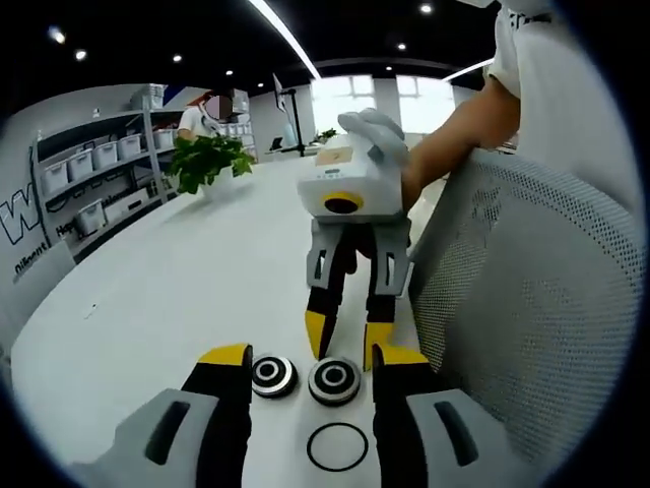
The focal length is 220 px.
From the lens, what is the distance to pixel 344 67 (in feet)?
13.083

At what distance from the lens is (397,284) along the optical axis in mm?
161

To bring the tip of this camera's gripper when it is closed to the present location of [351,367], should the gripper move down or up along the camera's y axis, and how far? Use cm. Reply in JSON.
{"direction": "down", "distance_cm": 3.8}

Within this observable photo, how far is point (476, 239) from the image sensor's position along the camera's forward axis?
18.0 centimetres

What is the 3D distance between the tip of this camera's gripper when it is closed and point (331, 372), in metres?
0.054

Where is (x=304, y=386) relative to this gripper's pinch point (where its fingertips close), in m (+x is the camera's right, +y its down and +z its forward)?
(-0.018, 0.061, 0.043)

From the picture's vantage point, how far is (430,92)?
406.9cm

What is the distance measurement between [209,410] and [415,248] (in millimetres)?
298

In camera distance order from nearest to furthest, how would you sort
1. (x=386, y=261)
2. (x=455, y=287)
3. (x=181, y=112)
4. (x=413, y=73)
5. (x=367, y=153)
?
(x=367, y=153), (x=386, y=261), (x=455, y=287), (x=181, y=112), (x=413, y=73)

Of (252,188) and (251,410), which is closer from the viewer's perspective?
(251,410)

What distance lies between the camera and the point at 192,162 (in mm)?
654

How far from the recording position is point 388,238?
0.170 m

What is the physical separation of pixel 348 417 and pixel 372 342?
6.7 centimetres

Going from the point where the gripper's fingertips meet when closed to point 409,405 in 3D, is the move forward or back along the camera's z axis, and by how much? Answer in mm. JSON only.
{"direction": "back", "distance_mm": 65}

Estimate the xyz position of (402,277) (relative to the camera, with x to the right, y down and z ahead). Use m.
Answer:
(0.065, 0.022, 0.161)

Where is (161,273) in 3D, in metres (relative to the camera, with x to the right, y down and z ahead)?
(-0.324, 0.052, 0.349)

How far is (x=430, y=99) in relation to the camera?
164.08 inches

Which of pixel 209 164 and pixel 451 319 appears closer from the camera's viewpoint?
pixel 451 319

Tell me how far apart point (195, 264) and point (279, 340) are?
0.855ft

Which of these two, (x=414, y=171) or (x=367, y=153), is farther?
(x=414, y=171)

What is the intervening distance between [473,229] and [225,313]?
0.308 meters

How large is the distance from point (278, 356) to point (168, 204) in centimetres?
124.4

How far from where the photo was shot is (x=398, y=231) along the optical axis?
0.168 m

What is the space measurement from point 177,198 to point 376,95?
17.945 ft

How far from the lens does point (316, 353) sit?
178 mm

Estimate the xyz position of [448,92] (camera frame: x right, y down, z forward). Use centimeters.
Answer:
(346.7, -426.1, 391.2)

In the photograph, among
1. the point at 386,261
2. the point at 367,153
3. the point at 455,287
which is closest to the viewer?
the point at 367,153
